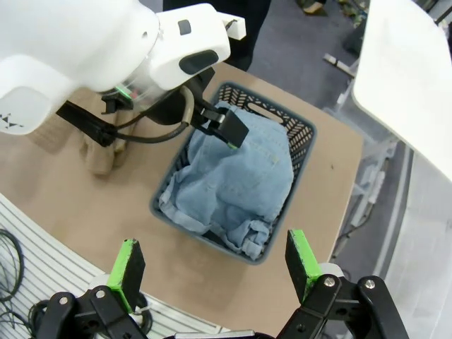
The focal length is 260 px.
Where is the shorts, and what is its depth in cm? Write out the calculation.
Position in the image: (234, 176)
Endpoints: (187, 155), (284, 200)
Apparent size = √((284 - 187)² + (200 - 155)²) = 107 px
Real size ≈ 18.9 cm
Depth = focal length · real size / apparent size = 260 · 18.9 / 107 = 45.9 cm
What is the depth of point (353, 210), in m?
1.608
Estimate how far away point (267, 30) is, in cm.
186.2
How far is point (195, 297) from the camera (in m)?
0.508
